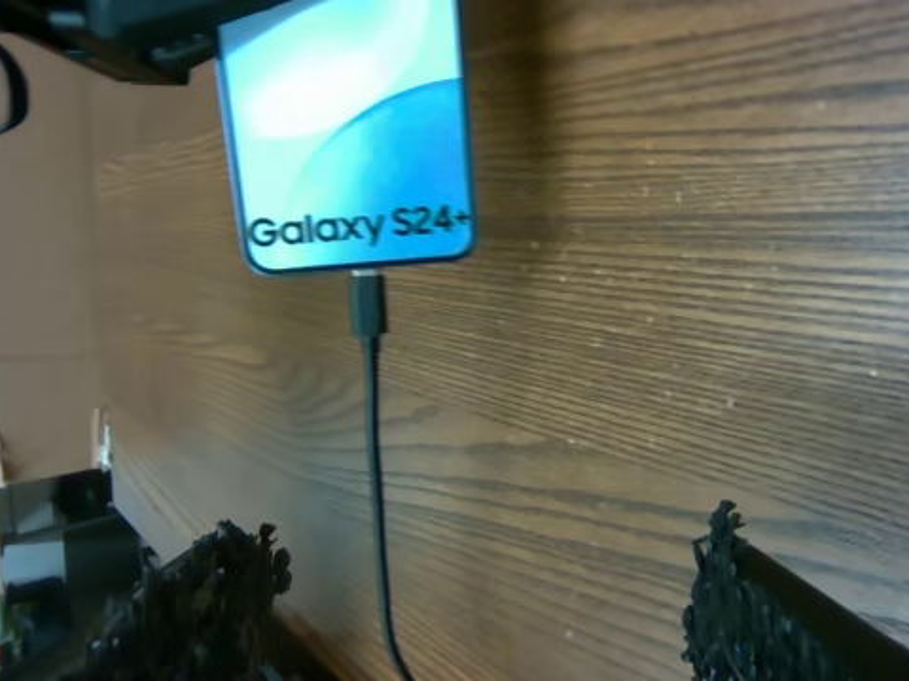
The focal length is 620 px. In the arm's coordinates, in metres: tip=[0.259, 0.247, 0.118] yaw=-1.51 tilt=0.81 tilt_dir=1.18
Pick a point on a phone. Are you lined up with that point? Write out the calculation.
Phone: at (339, 69)
Spot straight below the gripper: (782, 419)
Offset right in the image ≈ -0.109 m
Offset up in the image ≈ 0.107 m
Image right, in the arm's axes = (cos(yaw), sin(yaw)) = (cos(-1.51), sin(-1.51)) = (0.061, -0.998)
Image up, in the arm's axes = (-sin(yaw), cos(yaw)) = (0.998, 0.061)
Move = offset right × image right + offset up × image up = -0.109 × (0.061, -0.998) + 0.107 × (0.998, 0.061) = (0.100, 0.115) m
Target = tip + move = (0.259, 0.247) + (0.100, 0.115) = (0.359, 0.362) m
Length of the move = √(0.100² + 0.115²) = 0.152 m
Lined up (within 0.02 m)? 0.152 ≥ 0.02, so no
